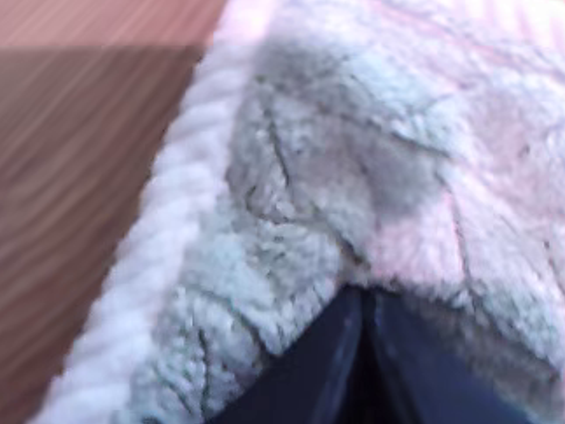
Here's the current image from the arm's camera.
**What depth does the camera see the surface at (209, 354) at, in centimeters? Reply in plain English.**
In camera coordinates, the surface at (209, 354) has a depth of 13.0 cm.

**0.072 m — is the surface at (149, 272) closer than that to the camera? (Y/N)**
N

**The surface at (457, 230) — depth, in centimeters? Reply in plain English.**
Looking through the camera, the surface at (457, 230) is about 13.1 cm away.

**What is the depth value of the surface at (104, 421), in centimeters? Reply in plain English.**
The distance between the lens and the surface at (104, 421) is 12.7 cm.

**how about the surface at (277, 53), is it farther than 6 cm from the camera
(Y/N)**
Y

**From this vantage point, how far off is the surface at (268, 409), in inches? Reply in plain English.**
The surface at (268, 409) has a depth from the camera of 3.7 in.

